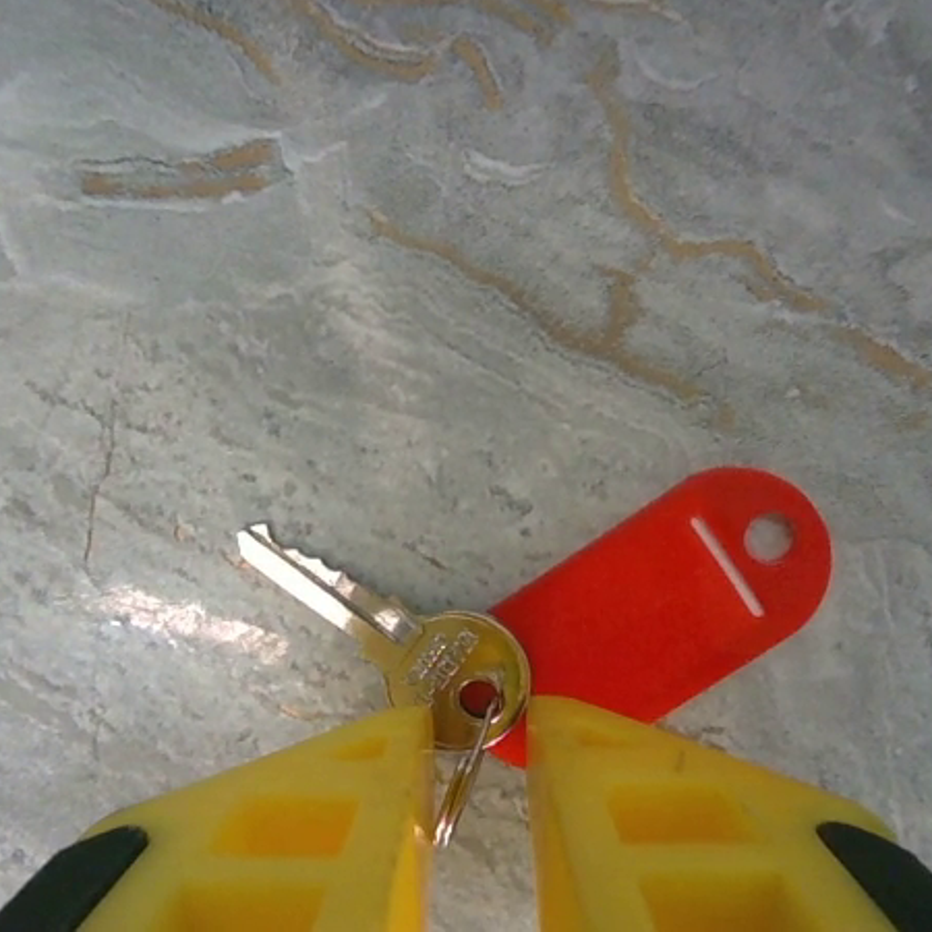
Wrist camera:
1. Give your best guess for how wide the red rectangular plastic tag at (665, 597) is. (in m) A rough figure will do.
0.02 meters.
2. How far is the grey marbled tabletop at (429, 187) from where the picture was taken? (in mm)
92 millimeters.
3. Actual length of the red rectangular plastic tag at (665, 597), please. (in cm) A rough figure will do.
4 centimeters.
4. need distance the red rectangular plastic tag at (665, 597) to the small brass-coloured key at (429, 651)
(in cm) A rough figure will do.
3 centimeters.
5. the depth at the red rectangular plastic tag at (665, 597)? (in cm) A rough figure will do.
10 centimeters.
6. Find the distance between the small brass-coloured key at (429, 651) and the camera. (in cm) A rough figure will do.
10 centimeters.
